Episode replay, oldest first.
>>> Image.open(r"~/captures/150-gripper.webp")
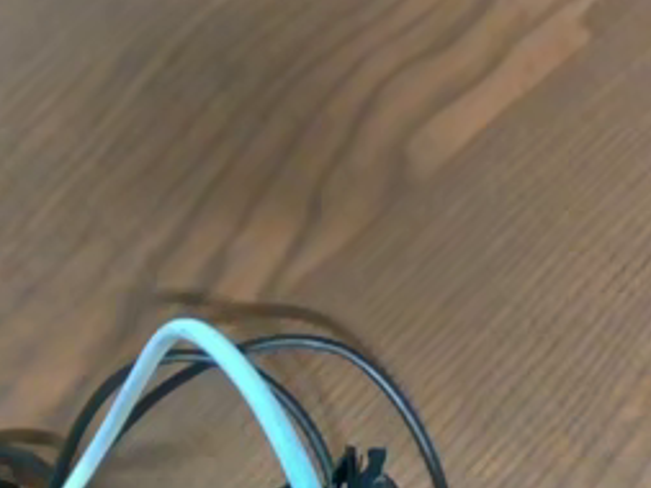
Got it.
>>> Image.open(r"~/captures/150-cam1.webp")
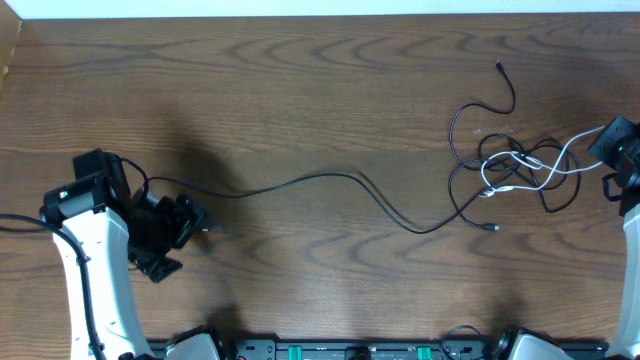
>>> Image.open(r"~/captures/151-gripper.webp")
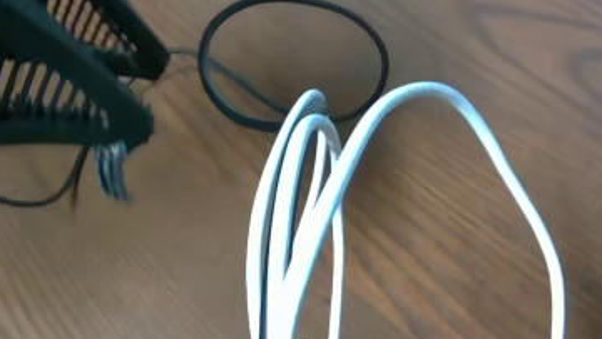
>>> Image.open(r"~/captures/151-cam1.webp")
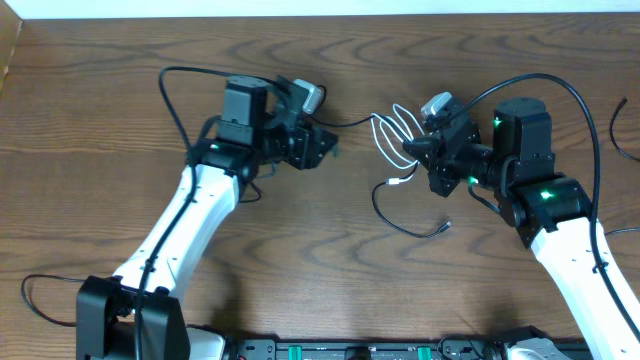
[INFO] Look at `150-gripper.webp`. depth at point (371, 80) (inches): 14
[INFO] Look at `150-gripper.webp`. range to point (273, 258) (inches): 13
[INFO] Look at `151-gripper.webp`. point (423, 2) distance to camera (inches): 19
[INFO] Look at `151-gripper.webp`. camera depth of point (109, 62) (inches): 9
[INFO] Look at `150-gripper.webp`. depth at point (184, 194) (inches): 14
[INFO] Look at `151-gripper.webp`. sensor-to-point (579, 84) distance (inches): 16
